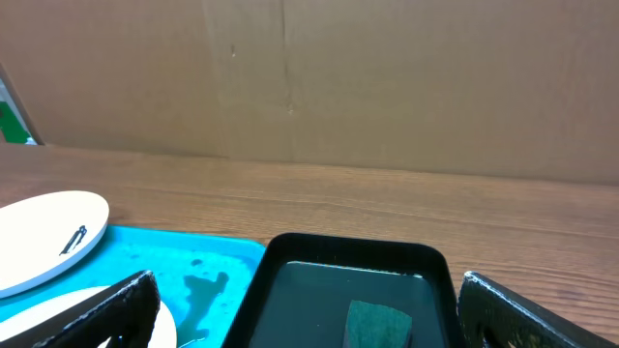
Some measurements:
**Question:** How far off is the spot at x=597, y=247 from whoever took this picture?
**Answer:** 0.389 metres.

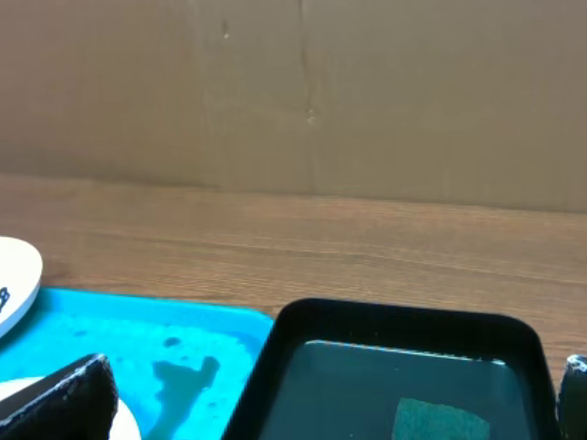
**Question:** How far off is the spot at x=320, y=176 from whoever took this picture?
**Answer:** 0.646 metres.

